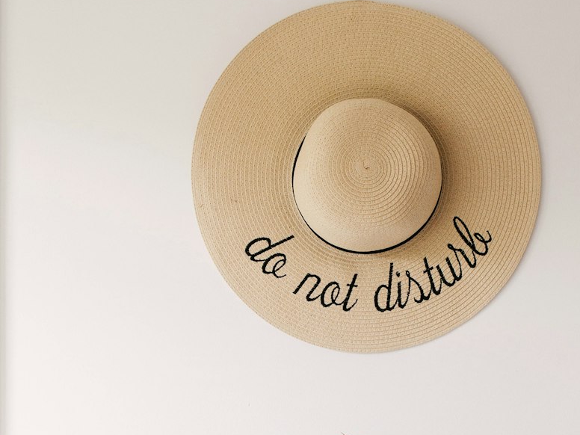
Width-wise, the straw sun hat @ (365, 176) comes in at 0.377 meters.
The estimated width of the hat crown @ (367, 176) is 0.158 meters.
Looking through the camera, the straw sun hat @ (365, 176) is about 1.073 meters away.
